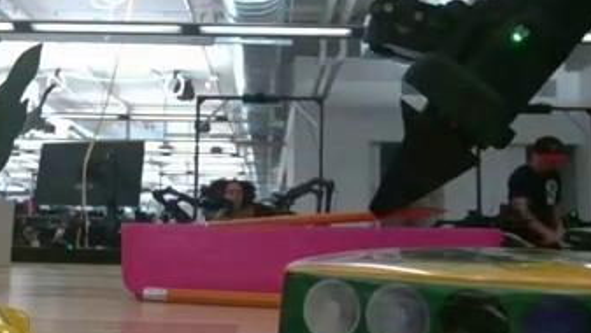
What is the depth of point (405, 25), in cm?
33.5
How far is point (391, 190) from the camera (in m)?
0.369
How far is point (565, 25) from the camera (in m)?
0.323
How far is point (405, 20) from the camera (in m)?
0.335
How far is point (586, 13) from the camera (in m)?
0.323
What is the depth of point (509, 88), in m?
0.334
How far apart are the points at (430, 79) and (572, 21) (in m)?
0.109
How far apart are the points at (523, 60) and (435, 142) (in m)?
0.067
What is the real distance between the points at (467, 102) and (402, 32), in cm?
8.8
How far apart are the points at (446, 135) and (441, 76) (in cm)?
5.9
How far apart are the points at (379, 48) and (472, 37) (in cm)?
6.8
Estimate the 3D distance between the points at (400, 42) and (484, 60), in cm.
5.1
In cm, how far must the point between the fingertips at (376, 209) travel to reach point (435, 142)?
6.1
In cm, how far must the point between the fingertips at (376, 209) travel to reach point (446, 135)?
7.7
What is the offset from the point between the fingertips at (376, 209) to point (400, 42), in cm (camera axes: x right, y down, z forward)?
0.9, -10.5, -3.2
